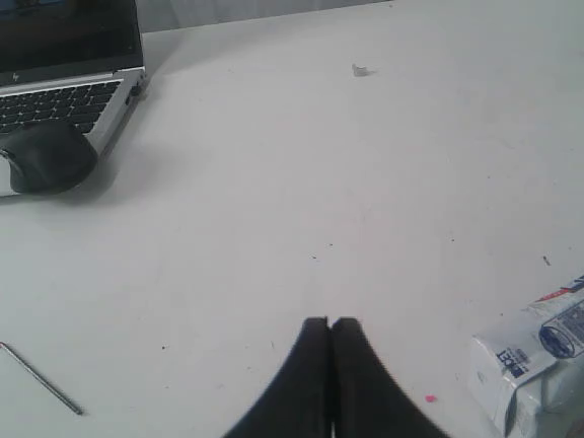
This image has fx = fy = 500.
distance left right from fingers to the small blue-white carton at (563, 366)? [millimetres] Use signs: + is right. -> 89
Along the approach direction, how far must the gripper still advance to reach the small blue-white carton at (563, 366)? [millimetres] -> 57
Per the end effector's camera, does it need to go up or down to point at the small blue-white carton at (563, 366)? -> down
